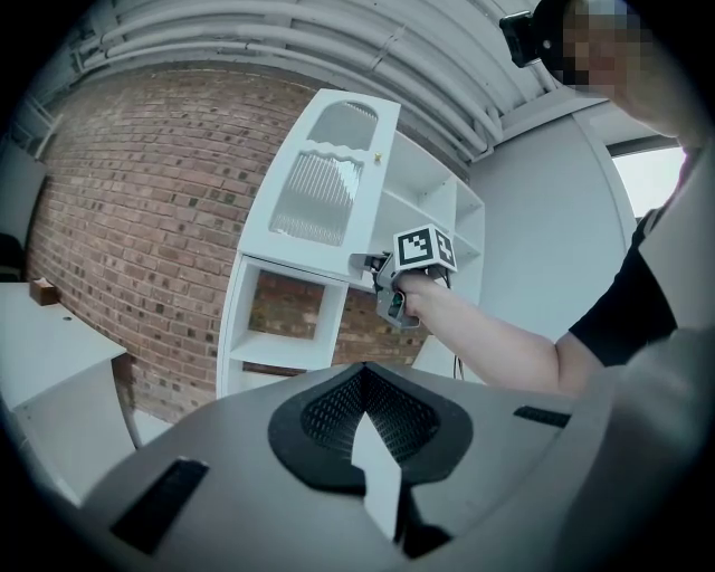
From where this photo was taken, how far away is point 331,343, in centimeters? 45.4 cm.
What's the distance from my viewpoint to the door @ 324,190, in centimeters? 42.2 cm.
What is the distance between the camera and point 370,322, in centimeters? 84.8 cm.
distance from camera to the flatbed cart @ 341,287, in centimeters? This photo doesn't show any flatbed cart.
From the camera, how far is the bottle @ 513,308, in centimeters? No bottle in view, so I can't say.
